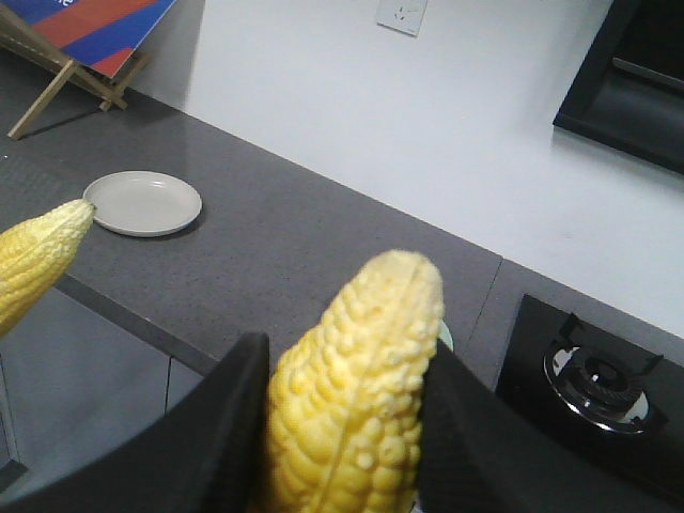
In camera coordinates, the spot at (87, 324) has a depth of 84.5cm.
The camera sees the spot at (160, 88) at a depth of 133.9cm.
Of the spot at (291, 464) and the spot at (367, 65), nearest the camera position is the spot at (291, 464).
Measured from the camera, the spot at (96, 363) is 88.5cm away.
